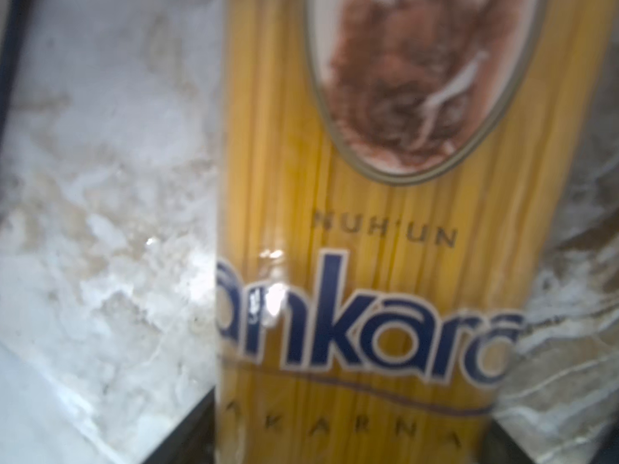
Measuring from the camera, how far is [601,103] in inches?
2.63

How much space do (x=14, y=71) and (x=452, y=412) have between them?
14.0 centimetres

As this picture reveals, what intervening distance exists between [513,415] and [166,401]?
0.122m

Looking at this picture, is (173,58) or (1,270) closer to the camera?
(173,58)

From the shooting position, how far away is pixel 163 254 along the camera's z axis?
0.307 feet

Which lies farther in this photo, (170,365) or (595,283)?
(170,365)

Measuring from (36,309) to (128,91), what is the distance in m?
0.076

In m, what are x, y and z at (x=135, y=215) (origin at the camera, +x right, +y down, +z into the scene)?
(-0.052, -0.005, 0.092)

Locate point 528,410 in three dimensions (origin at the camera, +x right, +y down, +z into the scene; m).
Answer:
(0.075, 0.056, 0.089)

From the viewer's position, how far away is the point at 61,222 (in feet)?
0.315

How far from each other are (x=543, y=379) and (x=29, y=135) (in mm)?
173

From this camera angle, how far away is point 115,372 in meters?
0.107

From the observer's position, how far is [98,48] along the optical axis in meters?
0.082

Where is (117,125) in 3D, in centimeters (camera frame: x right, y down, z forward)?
(-5.4, -2.8, 8.6)

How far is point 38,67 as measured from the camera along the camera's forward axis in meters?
0.086

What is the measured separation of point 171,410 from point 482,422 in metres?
0.102

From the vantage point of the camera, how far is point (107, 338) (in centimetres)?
10.4

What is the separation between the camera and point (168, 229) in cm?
9.1

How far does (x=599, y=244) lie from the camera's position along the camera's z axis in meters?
0.074

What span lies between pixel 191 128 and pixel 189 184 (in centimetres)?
1.5

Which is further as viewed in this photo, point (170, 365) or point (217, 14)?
point (170, 365)
